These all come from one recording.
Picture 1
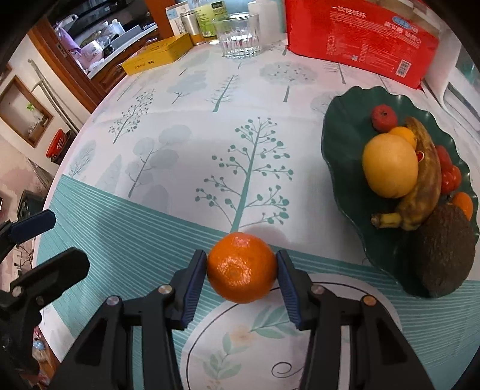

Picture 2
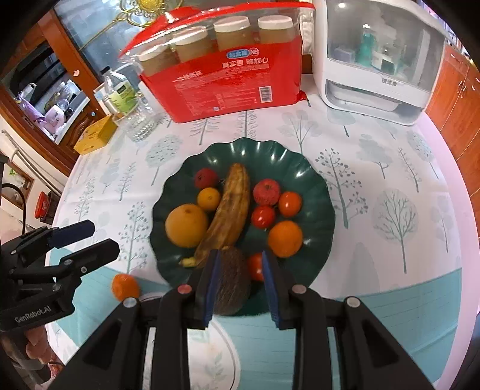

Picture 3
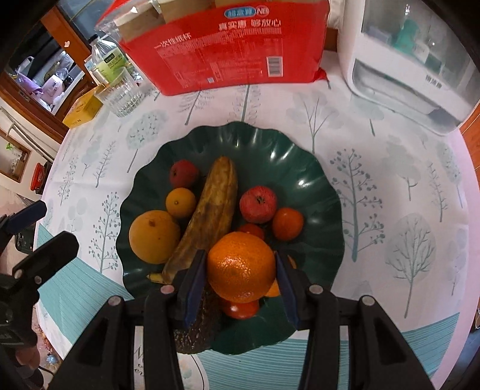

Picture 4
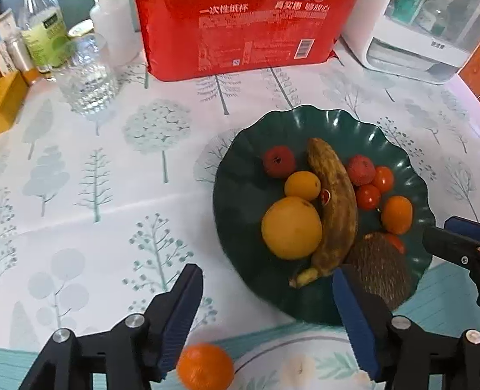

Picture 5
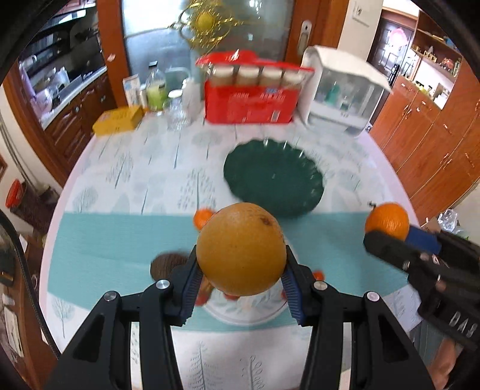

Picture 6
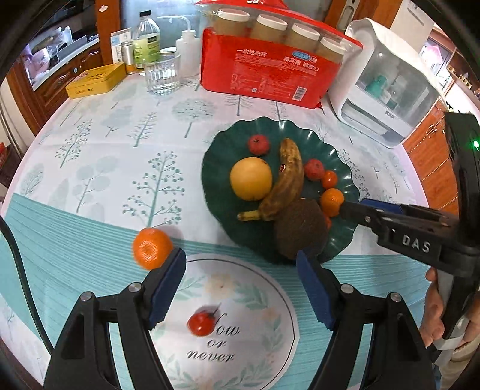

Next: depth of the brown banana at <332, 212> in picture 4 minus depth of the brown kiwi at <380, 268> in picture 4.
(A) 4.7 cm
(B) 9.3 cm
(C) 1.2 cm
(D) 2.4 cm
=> (A)
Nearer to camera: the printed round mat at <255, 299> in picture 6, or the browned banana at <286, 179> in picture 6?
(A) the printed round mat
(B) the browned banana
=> (A)
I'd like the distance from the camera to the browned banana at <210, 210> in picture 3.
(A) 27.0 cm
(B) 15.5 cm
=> (B)
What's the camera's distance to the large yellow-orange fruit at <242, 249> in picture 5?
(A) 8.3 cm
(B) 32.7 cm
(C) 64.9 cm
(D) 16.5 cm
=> (A)
